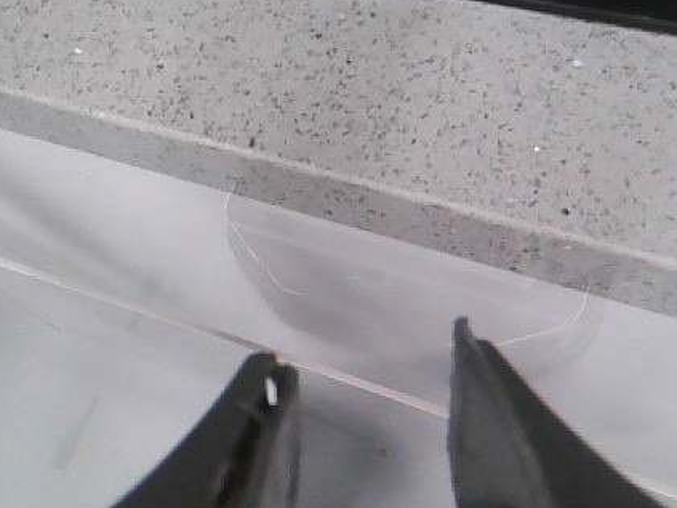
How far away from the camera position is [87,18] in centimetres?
31.9

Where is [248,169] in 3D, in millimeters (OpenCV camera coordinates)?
(-33, -31, 285)

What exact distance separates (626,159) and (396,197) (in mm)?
76

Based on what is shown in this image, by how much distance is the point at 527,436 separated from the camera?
0.087m

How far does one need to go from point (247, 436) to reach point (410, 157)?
191mm

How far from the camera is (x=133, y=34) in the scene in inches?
12.25

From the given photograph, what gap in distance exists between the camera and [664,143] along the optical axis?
25.5 centimetres

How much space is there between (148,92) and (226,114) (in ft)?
0.113

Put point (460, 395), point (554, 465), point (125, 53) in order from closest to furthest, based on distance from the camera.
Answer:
point (554, 465), point (460, 395), point (125, 53)

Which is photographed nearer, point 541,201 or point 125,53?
point 541,201

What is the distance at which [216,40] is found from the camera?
304 mm

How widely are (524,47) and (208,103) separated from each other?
118 mm

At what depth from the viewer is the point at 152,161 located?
305 mm

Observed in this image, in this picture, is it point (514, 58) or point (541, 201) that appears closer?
point (541, 201)

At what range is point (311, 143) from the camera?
27.8 cm

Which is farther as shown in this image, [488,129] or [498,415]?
[488,129]

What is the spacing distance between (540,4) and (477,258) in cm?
9.7

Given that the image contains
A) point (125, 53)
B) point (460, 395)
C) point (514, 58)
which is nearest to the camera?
point (460, 395)

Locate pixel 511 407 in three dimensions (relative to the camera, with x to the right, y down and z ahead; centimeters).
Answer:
(2.0, 1.8, 9.3)

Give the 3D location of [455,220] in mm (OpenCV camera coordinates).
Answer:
(39, -11, 263)

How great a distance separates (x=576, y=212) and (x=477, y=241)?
0.113ft

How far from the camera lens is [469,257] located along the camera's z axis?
276 mm

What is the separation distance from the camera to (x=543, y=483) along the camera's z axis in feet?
0.259
